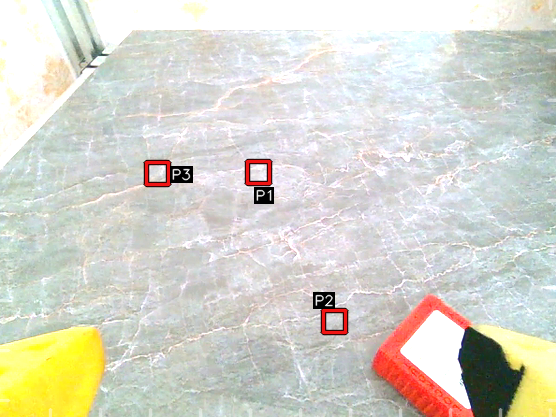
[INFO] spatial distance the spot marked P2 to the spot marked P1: 11.7 centimeters
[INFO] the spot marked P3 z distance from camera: 25.9 centimeters
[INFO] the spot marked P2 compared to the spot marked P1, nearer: the spot marked P2
